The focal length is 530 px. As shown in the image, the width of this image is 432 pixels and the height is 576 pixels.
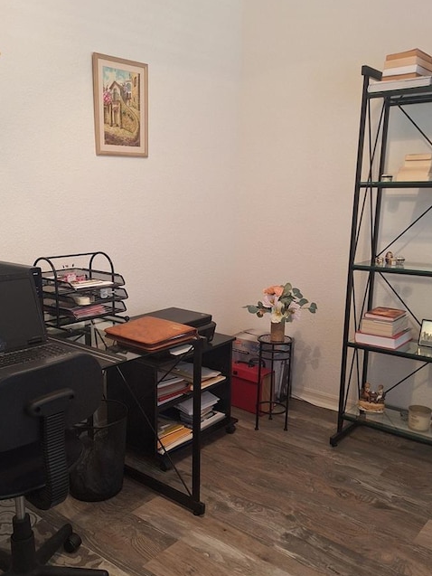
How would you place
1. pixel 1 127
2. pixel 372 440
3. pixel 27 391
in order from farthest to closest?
pixel 372 440 → pixel 1 127 → pixel 27 391

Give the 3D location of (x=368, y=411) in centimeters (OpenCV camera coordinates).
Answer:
(84, 68, 290)

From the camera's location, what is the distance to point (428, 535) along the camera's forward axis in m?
2.15

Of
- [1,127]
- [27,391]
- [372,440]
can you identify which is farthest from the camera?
[372,440]

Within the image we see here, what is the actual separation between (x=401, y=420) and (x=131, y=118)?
2.17 m

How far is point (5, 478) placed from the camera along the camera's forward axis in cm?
147

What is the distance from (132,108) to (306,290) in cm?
153

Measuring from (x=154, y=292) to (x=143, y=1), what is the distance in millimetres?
1527

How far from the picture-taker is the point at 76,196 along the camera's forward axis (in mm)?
2592

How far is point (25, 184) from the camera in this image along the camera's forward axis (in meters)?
2.37

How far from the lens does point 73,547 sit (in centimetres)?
193

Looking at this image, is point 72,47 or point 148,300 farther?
point 148,300

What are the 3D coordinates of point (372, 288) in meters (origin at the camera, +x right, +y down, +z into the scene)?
(0.91, 0.01, 3.12)

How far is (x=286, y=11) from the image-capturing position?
130 inches

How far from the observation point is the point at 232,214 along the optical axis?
3.67m

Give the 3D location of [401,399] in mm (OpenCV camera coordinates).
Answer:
(1087, 654, 3095)

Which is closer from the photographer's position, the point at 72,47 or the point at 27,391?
the point at 27,391

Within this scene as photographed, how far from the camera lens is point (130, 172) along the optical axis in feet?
9.39

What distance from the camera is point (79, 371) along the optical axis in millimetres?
1482

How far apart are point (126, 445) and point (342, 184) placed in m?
1.94

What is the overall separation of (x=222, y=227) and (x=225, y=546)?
2.12m

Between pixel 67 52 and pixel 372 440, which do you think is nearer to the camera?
pixel 67 52

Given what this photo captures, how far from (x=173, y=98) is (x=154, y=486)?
2110mm
